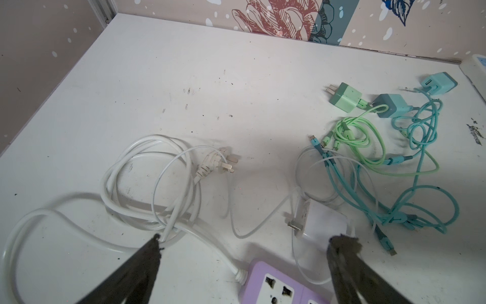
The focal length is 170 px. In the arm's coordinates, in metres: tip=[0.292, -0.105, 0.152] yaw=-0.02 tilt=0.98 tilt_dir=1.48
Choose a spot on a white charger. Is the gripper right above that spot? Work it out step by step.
White charger: at (318, 223)
Where the gripper would land: (229, 249)
Error right in the picture ≈ 0.111 m
Error up in the picture ≈ 0.026 m
Picture right, in the arm's axes = (cos(yaw), sin(yaw)) = (cos(-0.02), sin(-0.02)) = (1.000, -0.020)
Picture up, in the arm's axes = (-sin(yaw), cos(yaw)) = (0.020, 1.000)
Move = error right · picture right + error up · picture up = 0.111 · (1.000, -0.020) + 0.026 · (0.020, 1.000) = (0.112, 0.024) m
New position = tip + move = (0.292, -0.105) + (0.112, 0.024) = (0.404, -0.081) m
Distance to move = √(0.112² + 0.024²) = 0.115 m
Lined up (within 0.02 m)? 0.115 ≥ 0.02, so no
